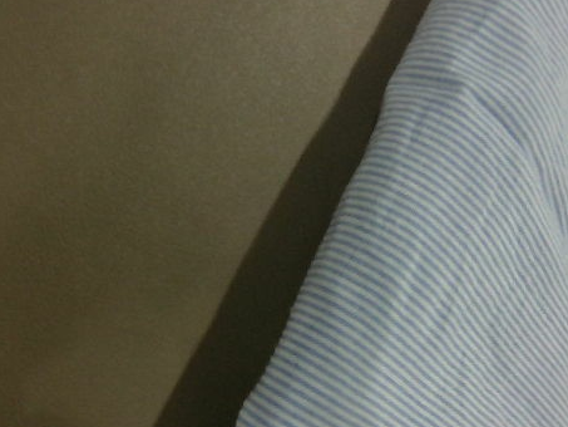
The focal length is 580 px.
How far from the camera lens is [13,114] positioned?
124mm

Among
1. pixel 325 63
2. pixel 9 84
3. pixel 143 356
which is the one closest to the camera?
pixel 9 84

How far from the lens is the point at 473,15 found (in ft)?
0.608

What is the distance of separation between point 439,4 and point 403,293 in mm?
91

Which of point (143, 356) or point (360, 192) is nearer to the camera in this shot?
point (143, 356)

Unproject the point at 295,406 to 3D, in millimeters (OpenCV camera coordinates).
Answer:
(3, 51, 155)

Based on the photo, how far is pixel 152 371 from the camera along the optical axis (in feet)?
0.483

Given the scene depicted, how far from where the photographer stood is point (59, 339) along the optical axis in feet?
0.437

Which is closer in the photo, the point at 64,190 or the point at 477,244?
the point at 64,190

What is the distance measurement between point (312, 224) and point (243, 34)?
5.7cm

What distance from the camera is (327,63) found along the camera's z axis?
0.171 meters

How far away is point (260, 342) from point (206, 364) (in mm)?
18

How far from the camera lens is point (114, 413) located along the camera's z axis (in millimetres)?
142

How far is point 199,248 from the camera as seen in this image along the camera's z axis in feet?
0.499

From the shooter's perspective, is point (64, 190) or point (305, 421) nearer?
point (64, 190)

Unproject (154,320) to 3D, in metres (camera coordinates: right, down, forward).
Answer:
(-0.033, 0.027, 0.146)

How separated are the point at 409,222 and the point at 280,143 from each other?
0.043m

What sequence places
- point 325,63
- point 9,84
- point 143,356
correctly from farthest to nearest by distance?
point 325,63
point 143,356
point 9,84

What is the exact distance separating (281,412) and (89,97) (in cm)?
9.4

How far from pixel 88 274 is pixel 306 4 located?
0.094 metres

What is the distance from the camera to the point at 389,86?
0.186 metres

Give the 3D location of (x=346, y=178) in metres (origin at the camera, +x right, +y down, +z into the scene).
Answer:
(0.019, -0.010, 0.179)

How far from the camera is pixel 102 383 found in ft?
0.459
